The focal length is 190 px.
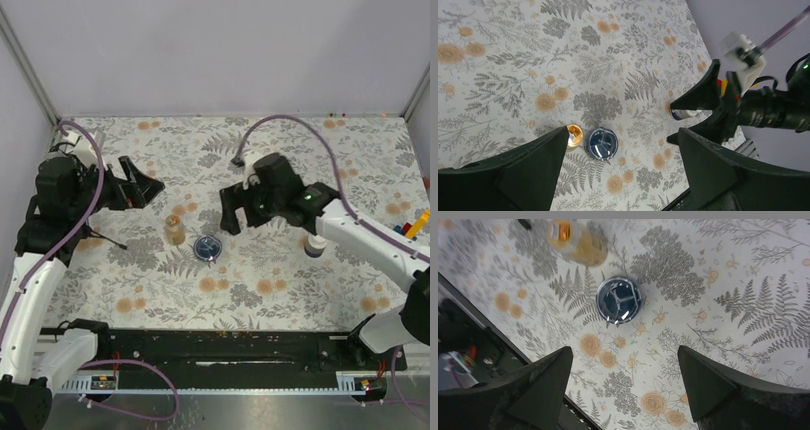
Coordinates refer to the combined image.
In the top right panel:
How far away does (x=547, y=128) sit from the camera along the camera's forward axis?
0.39 m

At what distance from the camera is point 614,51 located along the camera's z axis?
542 mm

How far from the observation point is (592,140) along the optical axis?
16.18 inches

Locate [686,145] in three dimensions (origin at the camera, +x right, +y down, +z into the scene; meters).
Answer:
(0.042, 0.026, 0.129)

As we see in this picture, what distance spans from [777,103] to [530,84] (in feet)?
1.42

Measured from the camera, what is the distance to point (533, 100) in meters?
0.39

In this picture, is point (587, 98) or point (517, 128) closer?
point (517, 128)

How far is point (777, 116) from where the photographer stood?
0.26m

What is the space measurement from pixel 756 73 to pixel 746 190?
0.23 metres

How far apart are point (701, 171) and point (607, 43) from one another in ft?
1.62

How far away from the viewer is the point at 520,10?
42.8cm

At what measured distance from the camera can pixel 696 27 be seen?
32.94 inches

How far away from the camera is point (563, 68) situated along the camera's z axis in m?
0.44

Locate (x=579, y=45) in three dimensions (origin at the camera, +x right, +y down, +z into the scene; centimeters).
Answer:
(-11.7, -16.1, 48.6)

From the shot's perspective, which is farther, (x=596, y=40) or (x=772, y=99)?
(x=596, y=40)

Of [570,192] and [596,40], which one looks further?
[596,40]

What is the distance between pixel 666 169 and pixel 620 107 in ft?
0.71
